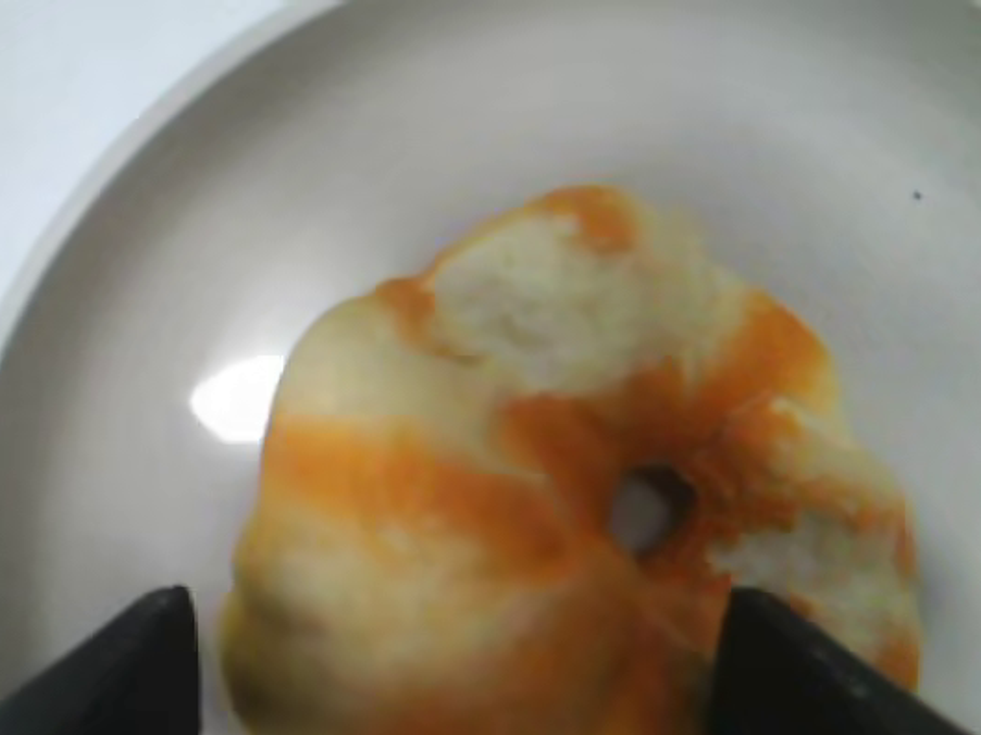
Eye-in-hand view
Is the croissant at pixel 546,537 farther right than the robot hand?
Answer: yes
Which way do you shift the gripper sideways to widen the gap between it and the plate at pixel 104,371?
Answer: right
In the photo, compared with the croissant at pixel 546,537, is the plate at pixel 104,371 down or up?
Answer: up
